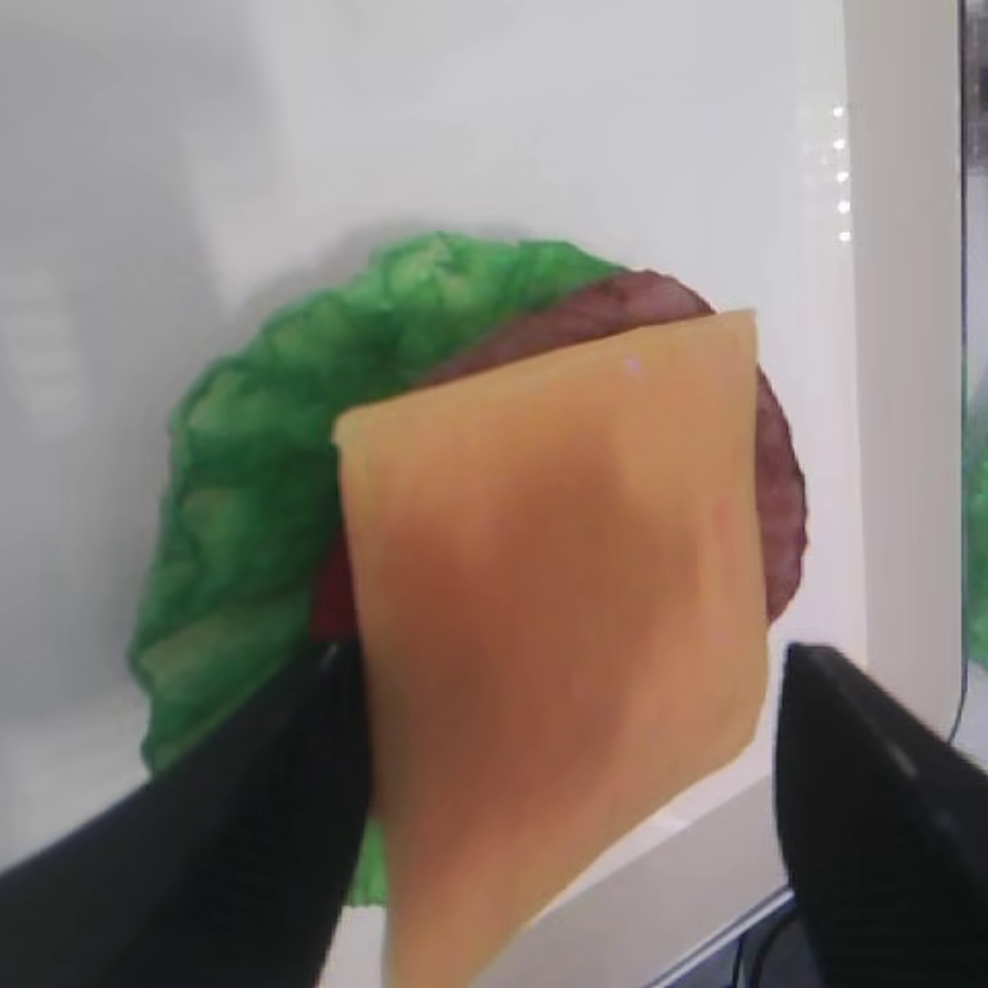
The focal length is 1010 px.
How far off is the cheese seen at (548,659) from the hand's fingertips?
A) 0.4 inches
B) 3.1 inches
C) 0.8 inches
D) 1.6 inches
C
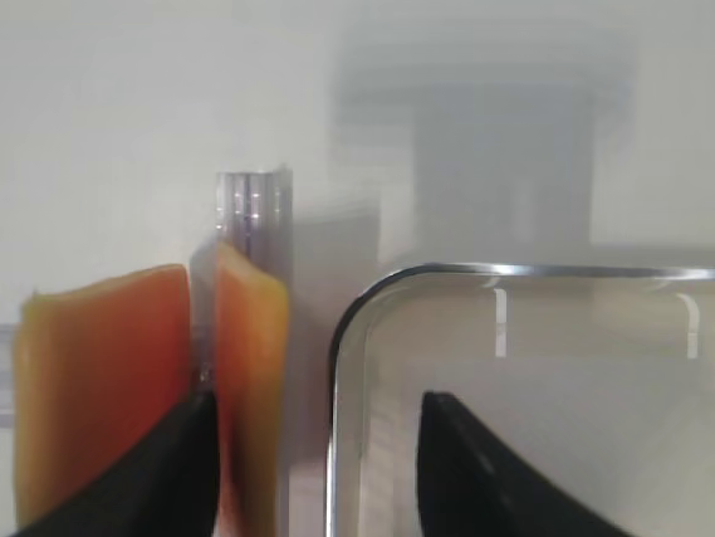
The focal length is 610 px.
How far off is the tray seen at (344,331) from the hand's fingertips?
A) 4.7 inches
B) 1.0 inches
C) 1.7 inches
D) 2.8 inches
D
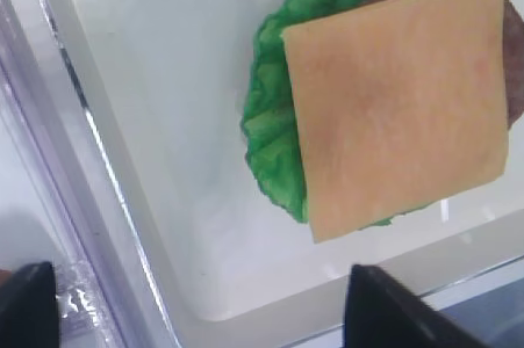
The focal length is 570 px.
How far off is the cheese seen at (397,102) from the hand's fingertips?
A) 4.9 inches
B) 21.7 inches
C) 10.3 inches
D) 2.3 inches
A
